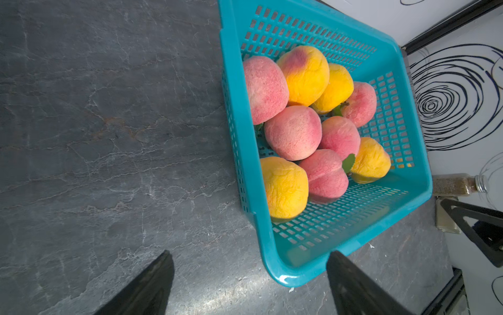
What lateral correction lines the TCP up with the teal basket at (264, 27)? Tell me briefly.
=> Something like 17 millimetres right.
Alignment to the pink peach at (292, 129), two components please: lateral and vertical. Tell me briefly.
=> 53 millimetres right and 20 millimetres up, roughly.
Find the gripper-frame vertical offset from the pointing axis to the teal basket. Tell me briefly.
=> I'd say 123 millimetres up.
How far does the arm still need to advance before the fingertips are even with the pink peach at (292, 129)? Tell me briefly.
=> Roughly 149 millimetres.
how far is the teal basket in front of gripper along the direction its pointing
Tell me briefly.
=> Roughly 189 millimetres.
